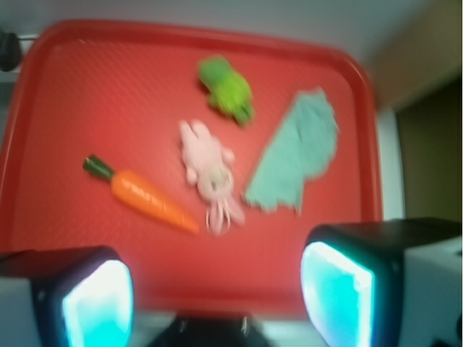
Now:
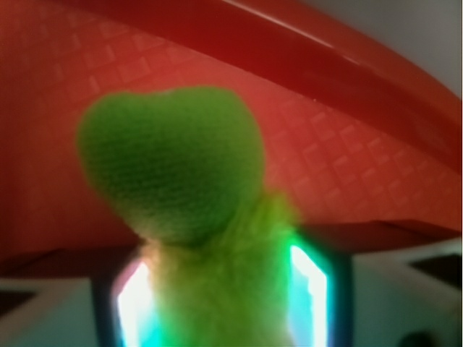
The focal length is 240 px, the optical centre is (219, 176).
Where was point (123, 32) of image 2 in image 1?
[186, 52]
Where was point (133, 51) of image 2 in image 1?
[190, 55]
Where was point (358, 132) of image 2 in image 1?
[256, 60]
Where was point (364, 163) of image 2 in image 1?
[260, 68]
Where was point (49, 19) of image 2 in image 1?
[165, 52]
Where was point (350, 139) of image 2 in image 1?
[254, 62]
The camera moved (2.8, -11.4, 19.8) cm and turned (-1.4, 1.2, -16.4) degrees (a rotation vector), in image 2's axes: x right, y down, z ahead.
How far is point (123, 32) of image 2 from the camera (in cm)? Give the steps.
Same point in image 1: (186, 52)
Lens distortion: too large to triangulate
Estimated depth: about 7.0 cm
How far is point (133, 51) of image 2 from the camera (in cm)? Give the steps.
Same point in image 1: (190, 55)
Lens distortion: small
Without the rotation = (190, 55) rotated by (1.4, -1.2, 16.4) degrees = (221, 43)
Parallax in x = 221 - 133 = 88 px
Pixels from centre = 221 - 219 = 2 px
Depth = (focal length * move right - pixels from centre * move ahead) / parallax = (240 * 2.8 - 2 * 19.8) / 88 = (672 - 39.6) / 88 = 632.4 / 88 = 7.2 cm
